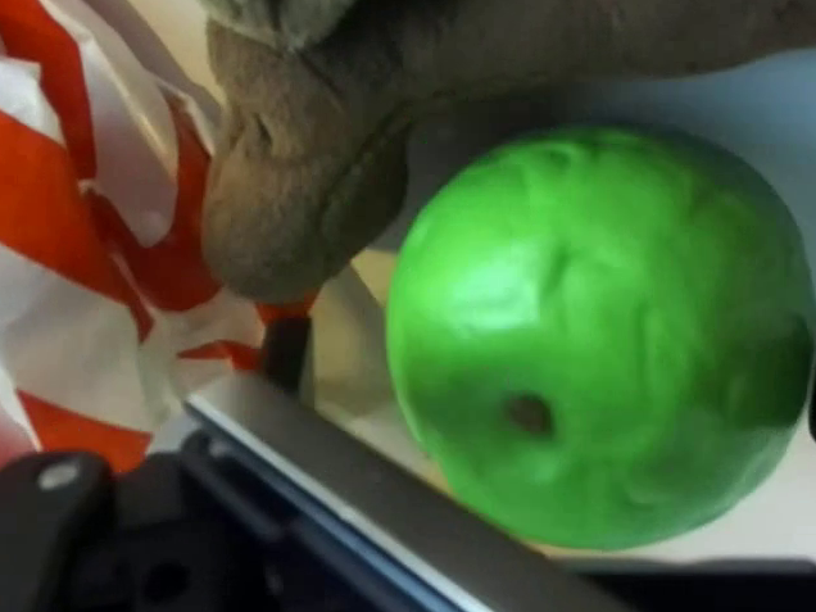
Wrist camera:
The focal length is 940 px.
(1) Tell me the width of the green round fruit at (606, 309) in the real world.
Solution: around 2.7 inches
